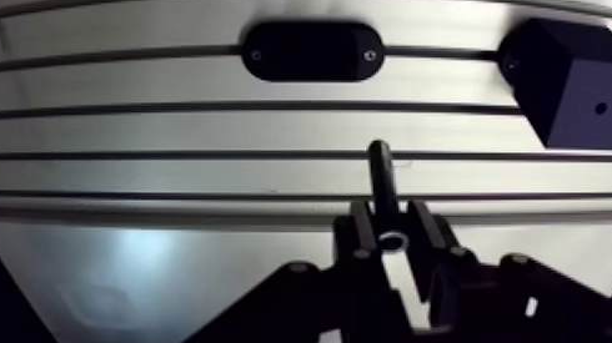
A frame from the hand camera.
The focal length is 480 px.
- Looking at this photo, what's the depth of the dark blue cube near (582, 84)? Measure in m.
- From where the picture was taken, the dark blue cube near (582, 84) is about 0.28 m away.
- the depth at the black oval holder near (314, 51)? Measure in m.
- The z-distance from the camera to the black oval holder near (314, 51) is 0.33 m.
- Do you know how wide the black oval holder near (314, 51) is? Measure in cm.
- From the image, the width of the black oval holder near (314, 51) is estimated at 4 cm.
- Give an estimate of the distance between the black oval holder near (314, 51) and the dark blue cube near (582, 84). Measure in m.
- Measured point to point, the black oval holder near (314, 51) and the dark blue cube near (582, 84) are 0.19 m apart.
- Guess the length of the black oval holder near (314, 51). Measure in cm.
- Judging from the image, the black oval holder near (314, 51) is about 10 cm long.
